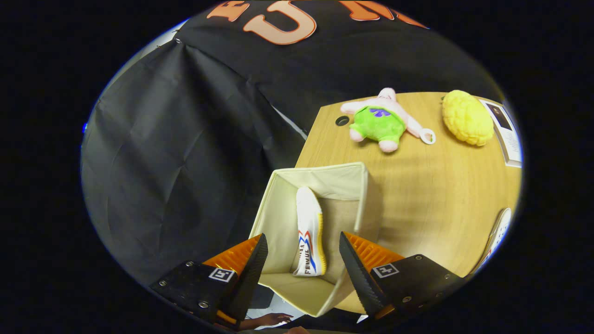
How far does point (229, 222) lie from the point of view of this shot in cm? Digits only.

73.9

Please tell me whether point (413, 107) or point (392, 205) is farther from the camera.

point (413, 107)

At what distance from the camera does point (344, 88) appear in cm? Digits only.

67.5

What's the camera depth reading for point (184, 113) in cm? Digits only.

53.1

Work out how far point (190, 124) is from the camera's viewpoint. (Unit: cm) Digits only.

56.5

please estimate depth for point (227, 197)
(Unit: cm) Digits only.

73.6

how far is it point (229, 222) to point (392, 205)
(Unit: cm) Digits only.

78.2

